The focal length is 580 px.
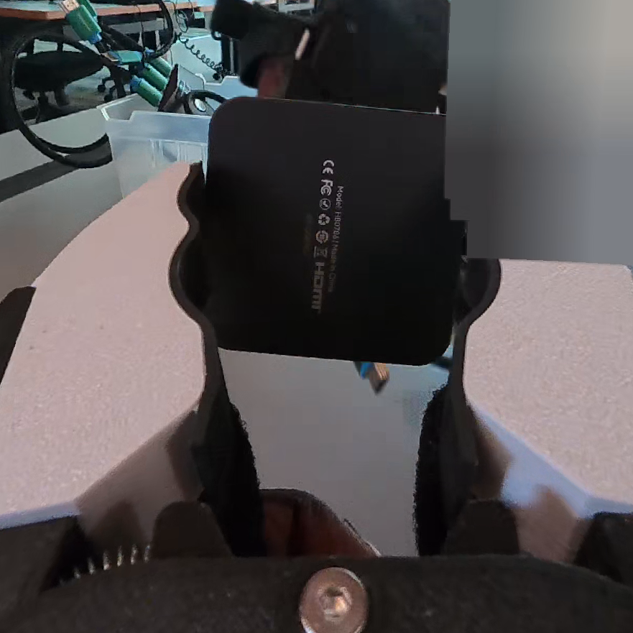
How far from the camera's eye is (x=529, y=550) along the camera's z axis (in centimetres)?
7.4

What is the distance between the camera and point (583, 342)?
0.080 meters

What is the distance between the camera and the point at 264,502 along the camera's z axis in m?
0.263

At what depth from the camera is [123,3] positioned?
8.466 ft

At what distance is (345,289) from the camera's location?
13.2cm

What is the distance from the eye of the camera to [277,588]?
5.6cm

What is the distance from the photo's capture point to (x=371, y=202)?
0.126m

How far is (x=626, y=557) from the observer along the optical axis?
0.061 m

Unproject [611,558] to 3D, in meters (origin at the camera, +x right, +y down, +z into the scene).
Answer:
(0.029, 0.023, 0.062)

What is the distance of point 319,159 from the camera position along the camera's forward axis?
0.124m
